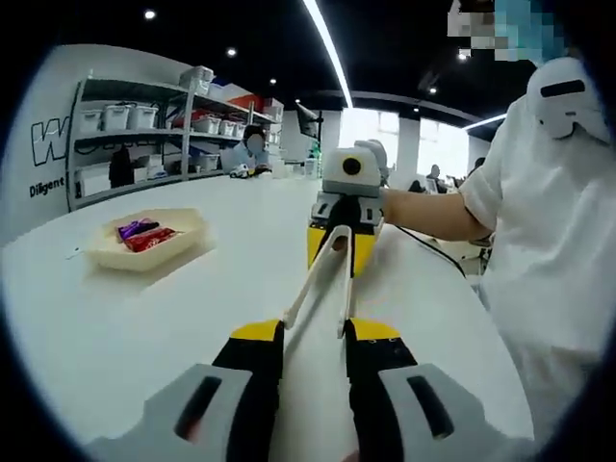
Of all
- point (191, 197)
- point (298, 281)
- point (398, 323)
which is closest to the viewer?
point (398, 323)

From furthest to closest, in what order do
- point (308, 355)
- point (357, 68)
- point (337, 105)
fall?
point (337, 105) → point (357, 68) → point (308, 355)

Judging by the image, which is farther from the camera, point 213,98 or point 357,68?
point 357,68

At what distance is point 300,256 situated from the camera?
0.864ft

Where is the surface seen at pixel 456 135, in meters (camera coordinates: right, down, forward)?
(4.130, -2.746, 4.256)

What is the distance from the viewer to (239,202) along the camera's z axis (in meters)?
0.546

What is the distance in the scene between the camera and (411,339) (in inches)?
5.23

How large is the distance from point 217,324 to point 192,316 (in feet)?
0.084

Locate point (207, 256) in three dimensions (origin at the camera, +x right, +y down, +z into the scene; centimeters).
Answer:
(-13.6, 3.3, 23.8)

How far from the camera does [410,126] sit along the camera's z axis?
4.643 metres

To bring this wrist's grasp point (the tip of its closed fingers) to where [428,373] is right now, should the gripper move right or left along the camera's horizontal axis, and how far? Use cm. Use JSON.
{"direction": "right", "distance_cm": 4.4}

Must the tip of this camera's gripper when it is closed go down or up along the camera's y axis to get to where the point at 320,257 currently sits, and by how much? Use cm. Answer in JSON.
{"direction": "up", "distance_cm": 2.6}

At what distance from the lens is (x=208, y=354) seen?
106mm

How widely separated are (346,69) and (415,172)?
3225mm

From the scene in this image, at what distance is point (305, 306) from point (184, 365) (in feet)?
0.371

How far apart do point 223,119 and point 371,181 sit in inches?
156.65

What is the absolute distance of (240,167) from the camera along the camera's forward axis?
1.219 meters

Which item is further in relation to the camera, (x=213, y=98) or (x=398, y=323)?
(x=213, y=98)

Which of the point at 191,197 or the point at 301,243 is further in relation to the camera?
the point at 191,197

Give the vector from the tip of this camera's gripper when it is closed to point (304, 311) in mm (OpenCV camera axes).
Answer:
(-4, 18, 41)

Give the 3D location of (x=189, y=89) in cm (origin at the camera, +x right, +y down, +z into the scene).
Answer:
(-160.0, -184.2, 178.3)

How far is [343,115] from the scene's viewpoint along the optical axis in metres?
5.002

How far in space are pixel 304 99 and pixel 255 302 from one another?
602.9 centimetres

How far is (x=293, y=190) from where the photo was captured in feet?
2.721

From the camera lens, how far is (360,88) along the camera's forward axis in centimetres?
403.0

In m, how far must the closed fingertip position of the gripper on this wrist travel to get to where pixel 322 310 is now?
0.048

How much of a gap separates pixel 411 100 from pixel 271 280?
5.597m
